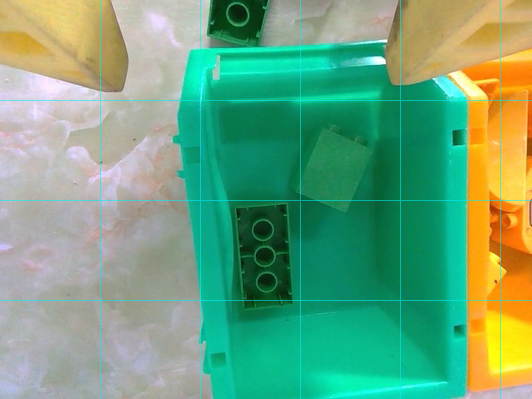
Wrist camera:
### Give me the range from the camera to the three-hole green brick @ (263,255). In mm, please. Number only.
198

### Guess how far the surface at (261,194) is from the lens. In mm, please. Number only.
210

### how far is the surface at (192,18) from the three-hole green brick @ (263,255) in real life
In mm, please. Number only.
151

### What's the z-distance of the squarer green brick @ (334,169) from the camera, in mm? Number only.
180

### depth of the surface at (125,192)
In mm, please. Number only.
204

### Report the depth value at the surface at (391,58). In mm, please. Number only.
91

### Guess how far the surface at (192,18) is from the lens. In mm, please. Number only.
196

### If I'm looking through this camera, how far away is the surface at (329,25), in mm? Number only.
204

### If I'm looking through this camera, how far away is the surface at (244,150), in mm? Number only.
206

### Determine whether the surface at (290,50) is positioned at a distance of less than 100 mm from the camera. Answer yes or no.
No.

